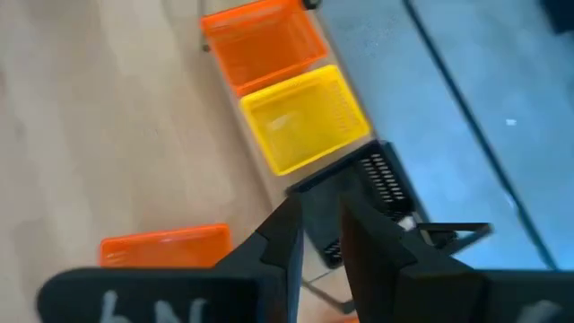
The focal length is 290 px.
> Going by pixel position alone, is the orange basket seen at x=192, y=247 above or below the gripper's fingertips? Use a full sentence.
In the image, the orange basket seen at x=192, y=247 is below the gripper's fingertips.
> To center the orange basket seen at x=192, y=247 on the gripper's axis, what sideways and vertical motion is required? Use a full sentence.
The planar move that aligns the end effector with the orange basket seen at x=192, y=247 is 0.145 m left and 0.201 m down.
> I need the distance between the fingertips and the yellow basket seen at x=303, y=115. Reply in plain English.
Straight-line range from the fingertips to the yellow basket seen at x=303, y=115: 0.362 m.
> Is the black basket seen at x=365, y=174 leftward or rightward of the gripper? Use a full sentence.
To grasp the black basket seen at x=365, y=174, the jaws have to slide right.
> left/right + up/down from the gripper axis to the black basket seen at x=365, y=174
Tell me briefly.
Go 0.111 m right and 0.122 m down.
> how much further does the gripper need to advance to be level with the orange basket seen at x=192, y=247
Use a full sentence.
Looking down the gripper's axis, the fingertips are behind the orange basket seen at x=192, y=247 by 0.243 m.
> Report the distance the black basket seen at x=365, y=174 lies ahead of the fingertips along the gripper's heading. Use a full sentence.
Moving straight along its axis, the tool tip reaches the level of the black basket seen at x=365, y=174 after 0.320 m.
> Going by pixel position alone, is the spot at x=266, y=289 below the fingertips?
Yes.
